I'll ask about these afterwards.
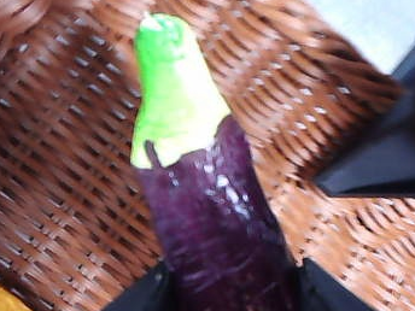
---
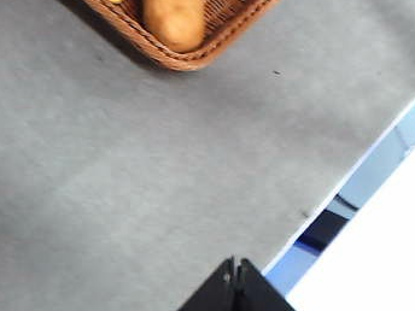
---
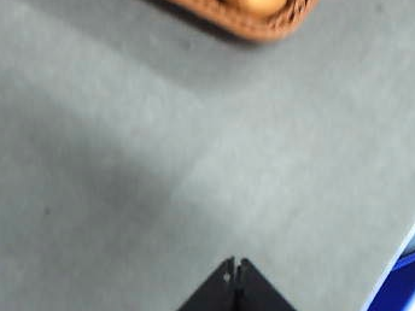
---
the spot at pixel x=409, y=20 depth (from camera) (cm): 49.7
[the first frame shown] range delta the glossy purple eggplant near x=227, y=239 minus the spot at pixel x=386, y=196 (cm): -8.4
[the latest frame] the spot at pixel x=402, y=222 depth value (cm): 43.2
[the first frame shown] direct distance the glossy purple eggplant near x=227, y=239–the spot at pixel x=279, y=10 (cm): 11.0
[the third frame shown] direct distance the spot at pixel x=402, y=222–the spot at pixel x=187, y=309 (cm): 36.7
